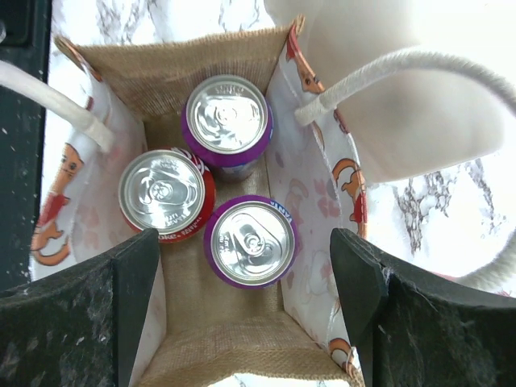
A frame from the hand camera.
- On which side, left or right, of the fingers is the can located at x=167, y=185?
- Left.
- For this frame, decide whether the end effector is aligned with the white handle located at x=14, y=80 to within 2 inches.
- No.
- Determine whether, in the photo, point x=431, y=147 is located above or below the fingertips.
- Above.
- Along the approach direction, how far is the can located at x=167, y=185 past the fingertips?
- 2.1 inches.
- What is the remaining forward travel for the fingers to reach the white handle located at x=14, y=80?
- 1.7 inches.
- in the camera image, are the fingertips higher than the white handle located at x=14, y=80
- No.
